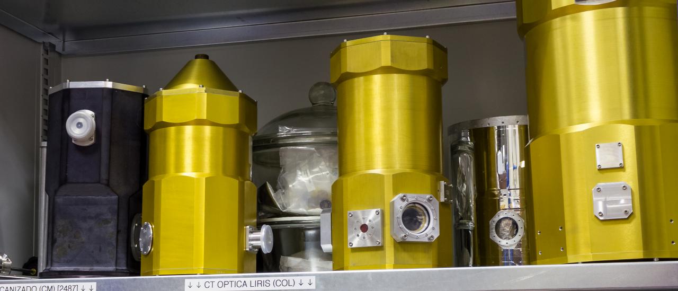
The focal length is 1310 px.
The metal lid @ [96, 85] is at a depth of 2.1 meters.
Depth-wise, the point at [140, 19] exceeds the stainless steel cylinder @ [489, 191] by 0.4 meters.
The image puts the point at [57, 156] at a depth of 2.1 meters.
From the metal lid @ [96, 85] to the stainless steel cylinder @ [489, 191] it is 0.6 meters.
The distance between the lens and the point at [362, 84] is 2.0 meters.
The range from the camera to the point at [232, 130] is 2.0 meters.
